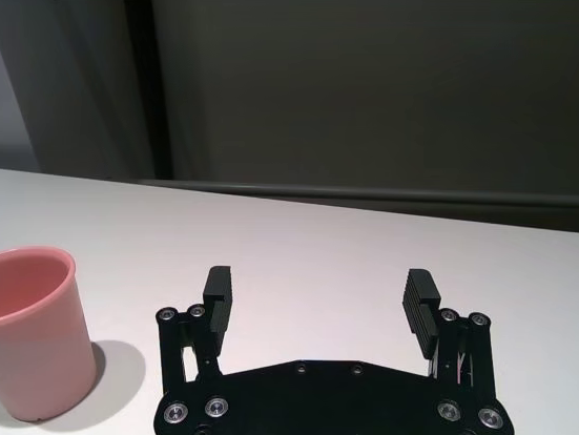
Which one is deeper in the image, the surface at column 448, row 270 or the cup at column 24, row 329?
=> surface at column 448, row 270
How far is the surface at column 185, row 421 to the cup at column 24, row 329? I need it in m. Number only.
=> 0.147
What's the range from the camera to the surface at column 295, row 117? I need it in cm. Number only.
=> 91.0
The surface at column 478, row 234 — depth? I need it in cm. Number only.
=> 41.3
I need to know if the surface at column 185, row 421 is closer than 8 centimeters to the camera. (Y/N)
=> N
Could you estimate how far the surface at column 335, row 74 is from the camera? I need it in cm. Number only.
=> 85.6
